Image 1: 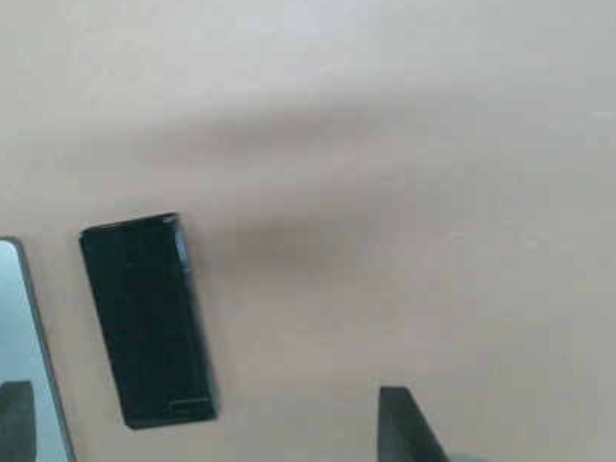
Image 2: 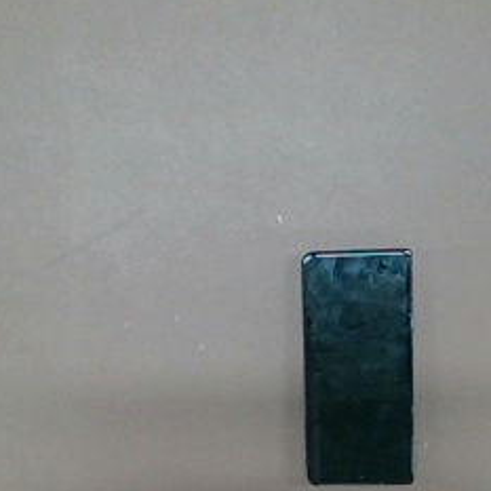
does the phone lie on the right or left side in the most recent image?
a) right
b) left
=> a
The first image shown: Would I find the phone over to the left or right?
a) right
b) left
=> b
